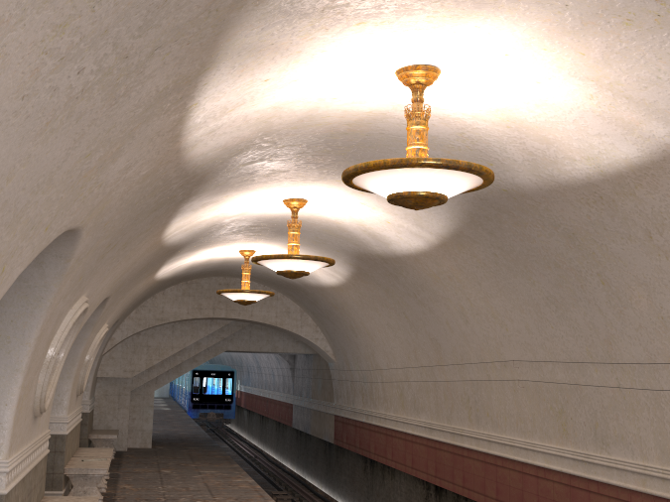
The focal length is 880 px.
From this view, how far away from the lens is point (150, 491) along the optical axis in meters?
14.1

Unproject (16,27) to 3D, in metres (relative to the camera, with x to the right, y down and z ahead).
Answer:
(-0.89, -0.63, 2.40)

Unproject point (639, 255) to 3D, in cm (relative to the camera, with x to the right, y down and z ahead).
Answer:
(249, 3, 732)

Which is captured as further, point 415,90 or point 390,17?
point 415,90

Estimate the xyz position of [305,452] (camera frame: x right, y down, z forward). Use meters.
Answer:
(-0.84, 5.63, 24.78)

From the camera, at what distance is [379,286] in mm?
13917

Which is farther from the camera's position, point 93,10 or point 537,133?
point 537,133

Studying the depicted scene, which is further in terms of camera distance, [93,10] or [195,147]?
[195,147]

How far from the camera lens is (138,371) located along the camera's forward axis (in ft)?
65.9

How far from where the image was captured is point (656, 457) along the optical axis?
8.08 m

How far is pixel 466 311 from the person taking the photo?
11484 millimetres

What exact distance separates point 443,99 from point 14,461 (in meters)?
4.47

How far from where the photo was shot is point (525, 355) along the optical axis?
34.1 ft

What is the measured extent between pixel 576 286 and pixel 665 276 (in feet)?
4.66

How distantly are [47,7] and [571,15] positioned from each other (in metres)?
3.30

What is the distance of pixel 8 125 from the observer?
294 centimetres

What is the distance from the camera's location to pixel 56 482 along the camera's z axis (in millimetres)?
12458

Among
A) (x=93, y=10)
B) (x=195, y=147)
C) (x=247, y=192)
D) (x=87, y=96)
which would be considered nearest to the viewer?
(x=93, y=10)

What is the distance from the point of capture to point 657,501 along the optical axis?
806 centimetres

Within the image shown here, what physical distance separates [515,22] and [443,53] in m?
0.65

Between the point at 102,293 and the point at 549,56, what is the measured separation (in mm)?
6520

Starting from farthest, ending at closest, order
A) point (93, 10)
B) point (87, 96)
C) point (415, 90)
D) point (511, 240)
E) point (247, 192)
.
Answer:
point (247, 192)
point (511, 240)
point (415, 90)
point (87, 96)
point (93, 10)

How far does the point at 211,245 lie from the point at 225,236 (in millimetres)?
778
